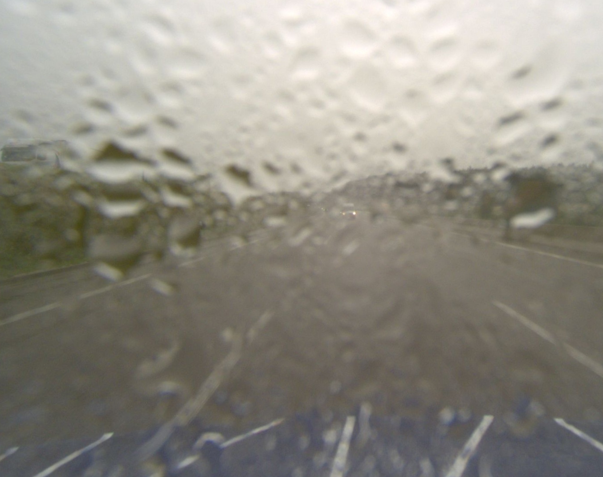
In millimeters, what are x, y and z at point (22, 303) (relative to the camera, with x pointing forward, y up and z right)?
(8811, -1236, -5345)

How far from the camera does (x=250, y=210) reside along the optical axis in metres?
52.7

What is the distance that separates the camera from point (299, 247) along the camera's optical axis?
18.3m

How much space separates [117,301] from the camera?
847cm

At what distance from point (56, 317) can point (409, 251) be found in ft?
35.5

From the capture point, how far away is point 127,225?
2272 cm

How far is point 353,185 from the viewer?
11.0 ft

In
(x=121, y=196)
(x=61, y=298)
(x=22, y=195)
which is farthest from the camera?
(x=121, y=196)

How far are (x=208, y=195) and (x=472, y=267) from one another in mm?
37223

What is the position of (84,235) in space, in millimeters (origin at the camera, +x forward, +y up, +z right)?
(19199, 197, -9292)

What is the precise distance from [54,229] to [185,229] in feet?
37.2

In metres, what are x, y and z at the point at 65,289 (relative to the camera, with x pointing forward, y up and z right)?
(10.21, -1.13, -5.30)

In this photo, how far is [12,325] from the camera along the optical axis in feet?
23.4

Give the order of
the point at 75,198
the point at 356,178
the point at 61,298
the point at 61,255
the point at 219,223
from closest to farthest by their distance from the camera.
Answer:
1. the point at 356,178
2. the point at 61,298
3. the point at 61,255
4. the point at 75,198
5. the point at 219,223

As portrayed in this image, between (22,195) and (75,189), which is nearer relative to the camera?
(22,195)

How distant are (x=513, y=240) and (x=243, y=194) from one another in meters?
55.5

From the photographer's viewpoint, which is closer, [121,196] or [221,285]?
[221,285]

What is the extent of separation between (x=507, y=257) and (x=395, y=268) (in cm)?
390

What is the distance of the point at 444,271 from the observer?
1000cm

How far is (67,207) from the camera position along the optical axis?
20.8 metres

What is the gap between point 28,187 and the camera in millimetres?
20451

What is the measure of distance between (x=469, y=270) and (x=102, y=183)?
25488mm

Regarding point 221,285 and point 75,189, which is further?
point 75,189
